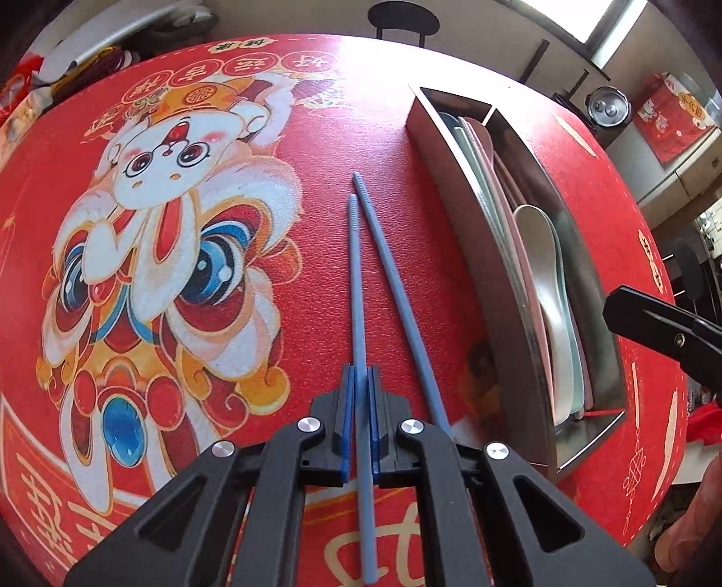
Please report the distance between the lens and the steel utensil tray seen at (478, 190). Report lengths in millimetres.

It's 136 millimetres away.

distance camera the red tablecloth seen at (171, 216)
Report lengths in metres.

Maybe 0.143 metres.

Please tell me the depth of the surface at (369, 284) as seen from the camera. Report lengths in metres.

Approximately 0.150 metres.

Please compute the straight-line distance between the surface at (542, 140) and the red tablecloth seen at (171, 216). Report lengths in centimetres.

Approximately 42.3 centimetres.

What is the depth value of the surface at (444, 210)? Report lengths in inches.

It's roughly 7.0 inches from the lens.

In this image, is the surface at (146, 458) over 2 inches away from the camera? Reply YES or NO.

YES

